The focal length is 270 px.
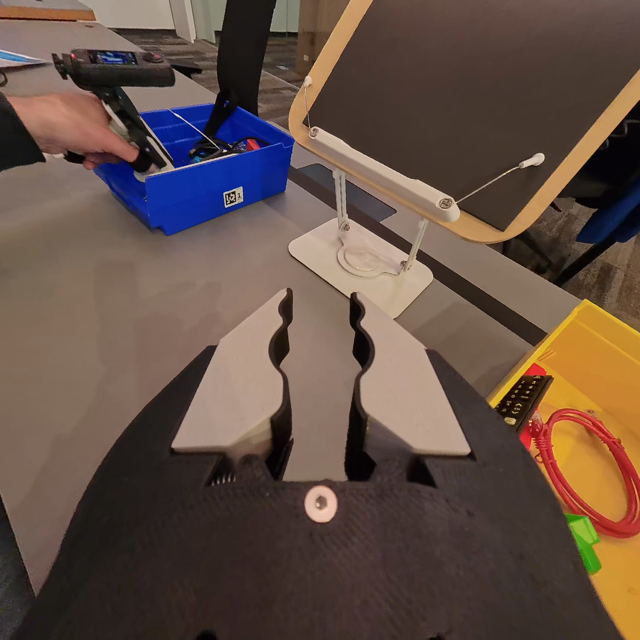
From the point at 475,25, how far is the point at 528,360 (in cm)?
35.9

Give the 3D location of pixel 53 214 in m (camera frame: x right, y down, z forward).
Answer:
(-0.441, -0.175, 0.444)

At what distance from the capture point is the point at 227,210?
0.501 metres

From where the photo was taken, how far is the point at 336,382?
33.4 centimetres

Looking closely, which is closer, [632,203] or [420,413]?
[420,413]

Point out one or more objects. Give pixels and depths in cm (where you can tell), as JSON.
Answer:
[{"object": "white stand", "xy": [359, 267], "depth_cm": 45.3}, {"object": "blue bin", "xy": [208, 193], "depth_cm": 44.5}, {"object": "grey table", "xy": [139, 294], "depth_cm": 37.2}, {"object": "yellow bin", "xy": [571, 363], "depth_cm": 36.5}, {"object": "red cable", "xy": [588, 478]}]

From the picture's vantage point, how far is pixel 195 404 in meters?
0.073

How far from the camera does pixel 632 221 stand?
1292 millimetres

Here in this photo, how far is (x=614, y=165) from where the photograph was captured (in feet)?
3.771

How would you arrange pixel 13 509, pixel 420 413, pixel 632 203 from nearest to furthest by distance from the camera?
1. pixel 420 413
2. pixel 13 509
3. pixel 632 203

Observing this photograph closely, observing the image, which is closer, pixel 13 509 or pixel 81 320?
pixel 13 509

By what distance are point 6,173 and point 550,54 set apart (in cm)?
84.0

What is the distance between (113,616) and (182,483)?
2.0 cm

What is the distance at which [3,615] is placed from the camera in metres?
0.214

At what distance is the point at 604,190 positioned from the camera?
4.026 ft

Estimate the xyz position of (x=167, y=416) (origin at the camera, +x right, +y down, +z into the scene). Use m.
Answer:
(-0.039, 0.025, 0.069)

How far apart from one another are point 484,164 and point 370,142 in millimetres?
128

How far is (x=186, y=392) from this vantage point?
7.6 centimetres
